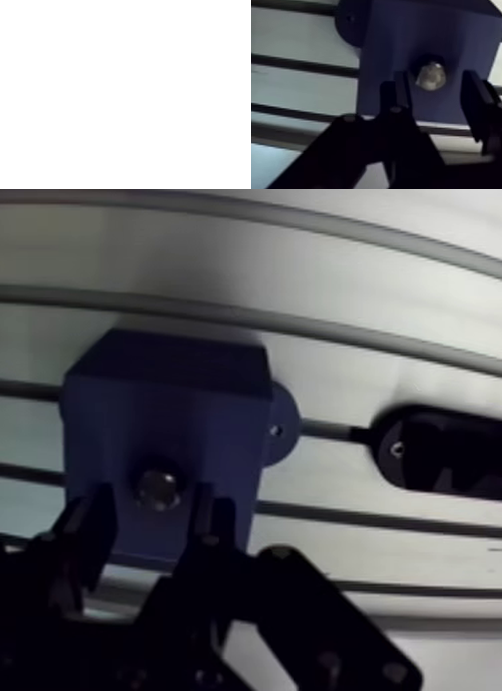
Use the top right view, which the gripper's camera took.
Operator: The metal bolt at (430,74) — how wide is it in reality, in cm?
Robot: 1.6 centimeters
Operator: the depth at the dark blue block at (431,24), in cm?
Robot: 17.8 centimeters
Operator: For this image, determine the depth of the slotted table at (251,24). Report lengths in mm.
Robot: 250 millimeters
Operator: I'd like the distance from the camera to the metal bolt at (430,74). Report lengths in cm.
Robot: 18.1 centimeters
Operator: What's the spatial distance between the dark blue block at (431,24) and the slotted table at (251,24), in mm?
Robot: 146 millimeters
